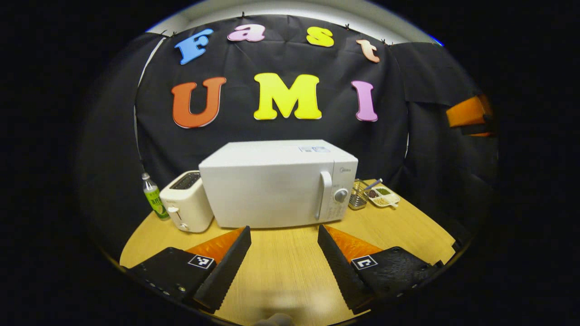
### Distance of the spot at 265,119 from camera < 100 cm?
yes

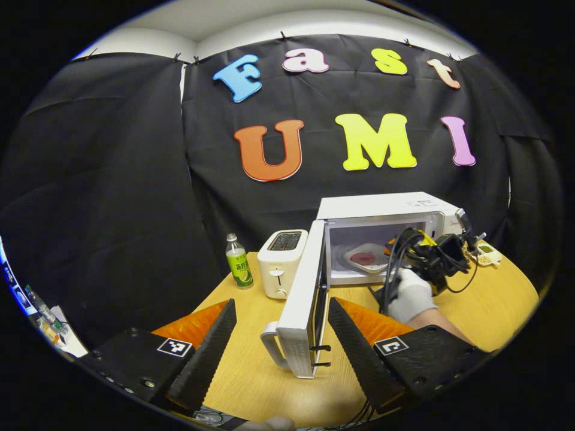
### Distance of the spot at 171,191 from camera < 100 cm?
yes

